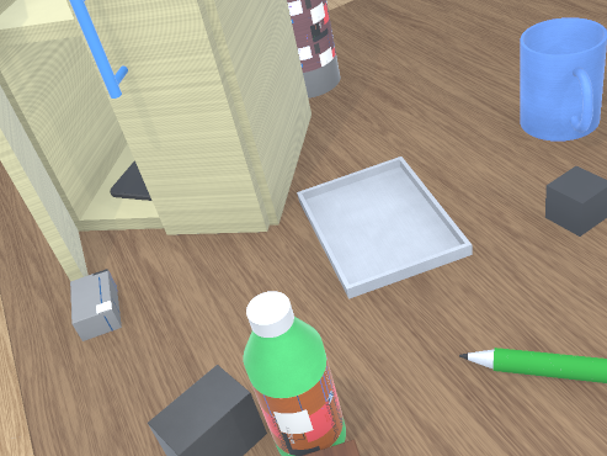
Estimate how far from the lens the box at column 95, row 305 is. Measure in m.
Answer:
Its depth is about 0.676 metres.
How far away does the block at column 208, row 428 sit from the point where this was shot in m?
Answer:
Estimated at 0.506 metres.
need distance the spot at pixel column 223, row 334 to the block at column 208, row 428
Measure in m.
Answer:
0.153 metres
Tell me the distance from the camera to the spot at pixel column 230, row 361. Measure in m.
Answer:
It's 0.625 metres away.
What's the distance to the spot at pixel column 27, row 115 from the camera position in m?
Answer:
0.723 metres.
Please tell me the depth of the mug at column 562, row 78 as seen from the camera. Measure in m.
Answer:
0.723 metres from the camera.
